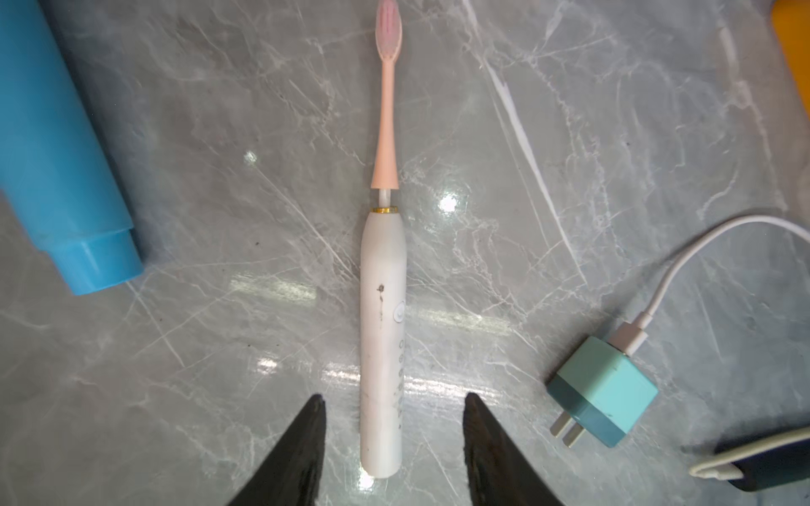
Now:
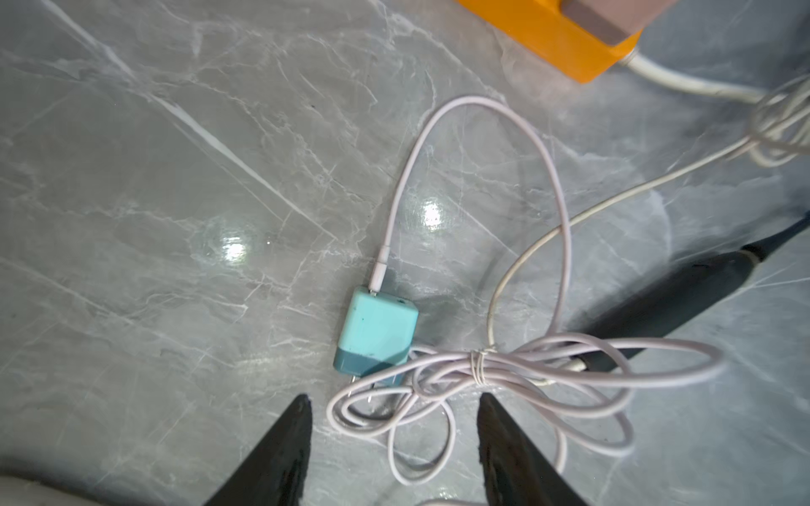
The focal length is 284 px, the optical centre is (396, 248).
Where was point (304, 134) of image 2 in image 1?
[606, 169]
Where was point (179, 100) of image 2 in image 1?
[510, 79]
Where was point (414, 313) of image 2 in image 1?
[654, 390]
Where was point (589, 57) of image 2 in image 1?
out of view
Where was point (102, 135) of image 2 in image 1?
[419, 84]
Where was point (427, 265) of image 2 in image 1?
[647, 338]
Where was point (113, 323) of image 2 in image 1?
[353, 288]
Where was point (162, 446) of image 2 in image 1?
[351, 422]
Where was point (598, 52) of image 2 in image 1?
out of view
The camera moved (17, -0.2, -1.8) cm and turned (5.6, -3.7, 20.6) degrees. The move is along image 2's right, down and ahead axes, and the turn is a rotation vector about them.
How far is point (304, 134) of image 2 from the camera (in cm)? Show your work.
Same point in image 1: (606, 169)
Lens distortion: small
Without the rotation = (606, 169) rotated by (-5.6, 3.7, -20.6) degrees = (590, 123)
Disparity in x = 590 - 304 = 286 px
Pixels from centre = 590 - 396 = 194 px
Depth = (focal length * move right - pixels from centre * move ahead) / disparity = (284 * 17 - 194 * (-1.8)) / 286 = (4828 - (-349.2)) / 286 = 5177.2 / 286 = 18.1 cm
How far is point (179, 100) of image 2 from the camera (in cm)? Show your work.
Same point in image 1: (510, 79)
Lens distortion: small, but non-square pixels can throw off triangulation
Depth: about 17.1 cm
